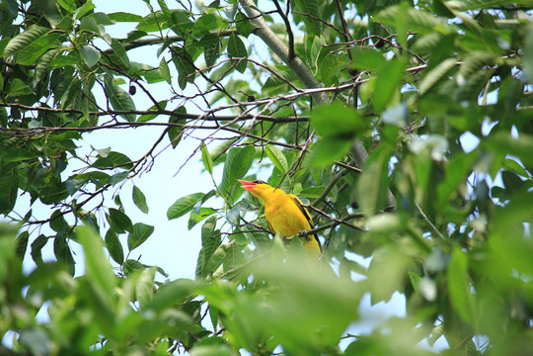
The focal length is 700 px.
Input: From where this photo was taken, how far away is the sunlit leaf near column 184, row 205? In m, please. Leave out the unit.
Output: 1.130
